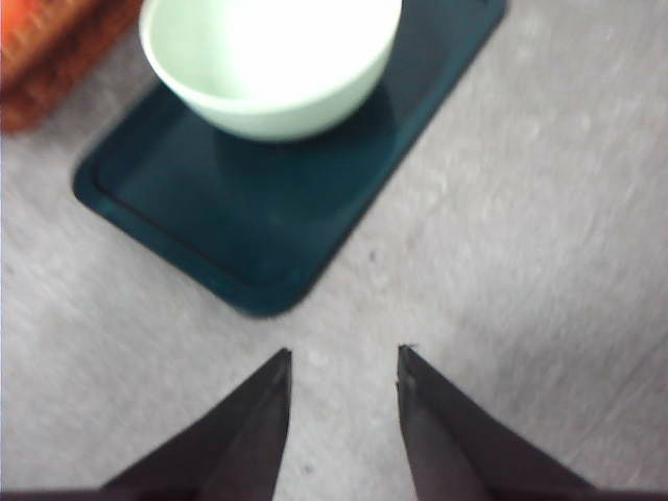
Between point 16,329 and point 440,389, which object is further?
point 16,329

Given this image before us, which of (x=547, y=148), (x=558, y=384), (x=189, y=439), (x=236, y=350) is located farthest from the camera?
(x=547, y=148)

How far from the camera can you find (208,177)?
0.276 metres

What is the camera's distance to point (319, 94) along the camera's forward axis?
218 millimetres

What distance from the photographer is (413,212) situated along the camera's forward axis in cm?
25.8

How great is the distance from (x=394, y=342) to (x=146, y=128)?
20.0 cm

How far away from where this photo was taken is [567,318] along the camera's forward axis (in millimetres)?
228

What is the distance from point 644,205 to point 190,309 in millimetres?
243

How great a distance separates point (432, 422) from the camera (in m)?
0.088

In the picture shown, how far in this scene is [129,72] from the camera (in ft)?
1.046

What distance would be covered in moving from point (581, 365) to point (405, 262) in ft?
0.311

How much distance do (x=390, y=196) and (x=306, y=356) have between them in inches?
3.88

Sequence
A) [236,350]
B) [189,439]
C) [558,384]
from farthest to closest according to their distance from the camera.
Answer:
[236,350]
[558,384]
[189,439]

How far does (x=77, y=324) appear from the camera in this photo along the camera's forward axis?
250 millimetres

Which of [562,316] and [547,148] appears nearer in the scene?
[562,316]

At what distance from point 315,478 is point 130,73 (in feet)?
0.909

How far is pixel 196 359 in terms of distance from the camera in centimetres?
23.7

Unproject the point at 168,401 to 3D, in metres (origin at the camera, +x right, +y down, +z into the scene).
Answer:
(-0.084, 0.074, 0.230)

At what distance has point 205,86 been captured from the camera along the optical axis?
0.267 m

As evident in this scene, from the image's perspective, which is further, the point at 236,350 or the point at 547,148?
the point at 547,148

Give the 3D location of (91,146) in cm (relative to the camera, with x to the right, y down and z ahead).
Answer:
(-15.7, -6.4, 29.6)

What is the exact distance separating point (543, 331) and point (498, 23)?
199mm

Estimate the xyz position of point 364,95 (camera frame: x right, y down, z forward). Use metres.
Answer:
(0.011, -0.080, 0.247)
